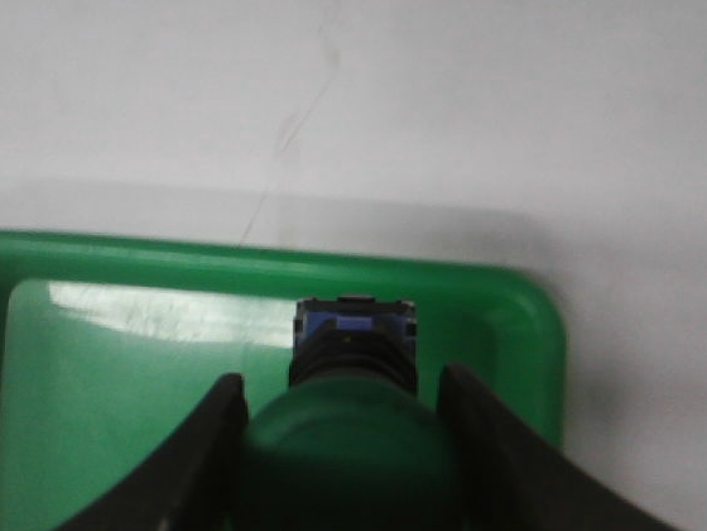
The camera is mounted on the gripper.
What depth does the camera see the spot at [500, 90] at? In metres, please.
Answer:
Looks like 0.269 metres.
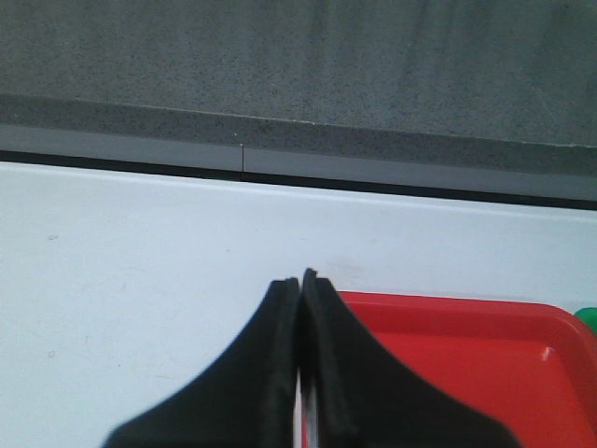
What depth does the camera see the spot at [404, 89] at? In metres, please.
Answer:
Looks like 0.593 metres.
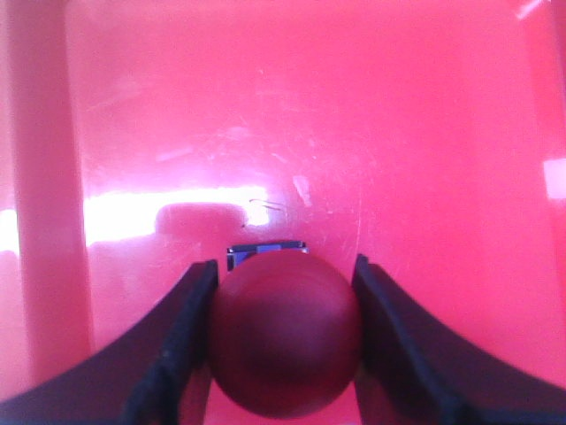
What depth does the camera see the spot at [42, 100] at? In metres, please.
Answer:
Looks like 0.159 metres.
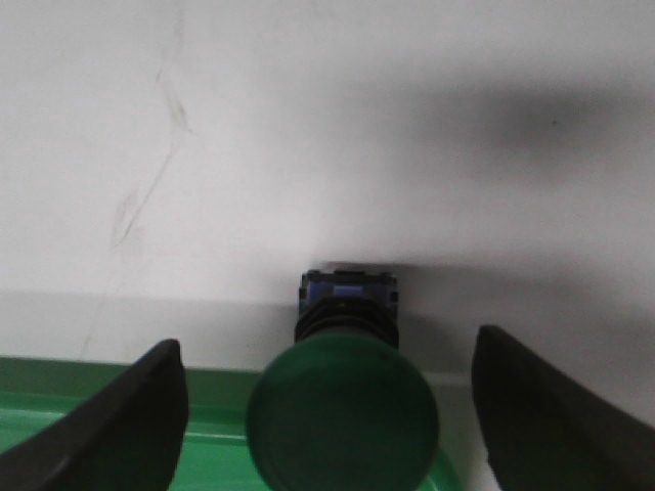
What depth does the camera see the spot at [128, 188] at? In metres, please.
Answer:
Looks like 0.175 metres.
